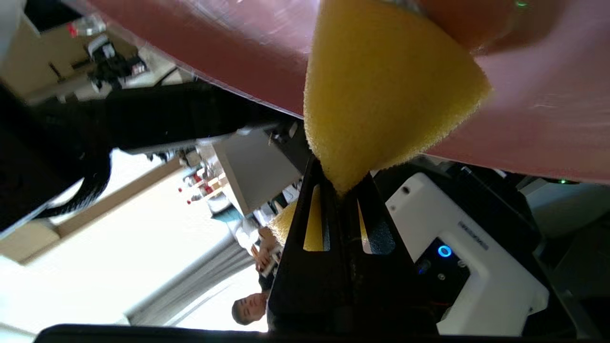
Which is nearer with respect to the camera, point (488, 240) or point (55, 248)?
point (488, 240)

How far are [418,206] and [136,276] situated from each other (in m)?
4.36

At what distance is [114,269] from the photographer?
141.68 inches

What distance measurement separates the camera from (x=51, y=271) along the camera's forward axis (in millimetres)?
3138

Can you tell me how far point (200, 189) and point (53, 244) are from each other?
2430mm

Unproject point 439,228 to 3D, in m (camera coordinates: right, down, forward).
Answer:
(0.141, 0.060, 0.324)

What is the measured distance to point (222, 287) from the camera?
4.30 m

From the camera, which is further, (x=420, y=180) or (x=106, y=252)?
(x=106, y=252)

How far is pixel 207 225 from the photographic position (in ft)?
13.37

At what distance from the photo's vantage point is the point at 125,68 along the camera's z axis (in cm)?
165.0

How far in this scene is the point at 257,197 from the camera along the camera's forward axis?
5.625 ft

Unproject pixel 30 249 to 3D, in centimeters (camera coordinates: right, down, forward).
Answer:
(-266.2, 73.8, 289.6)

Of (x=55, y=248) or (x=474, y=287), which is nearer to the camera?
(x=474, y=287)

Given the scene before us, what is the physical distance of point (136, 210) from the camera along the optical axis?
11.154 ft

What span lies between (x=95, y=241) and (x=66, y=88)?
162.7 centimetres

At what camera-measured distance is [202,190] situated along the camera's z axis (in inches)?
66.61

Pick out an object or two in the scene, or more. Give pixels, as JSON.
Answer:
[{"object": "sponge", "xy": [381, 86]}, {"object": "plate", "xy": [548, 105]}]

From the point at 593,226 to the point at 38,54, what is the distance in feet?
11.78
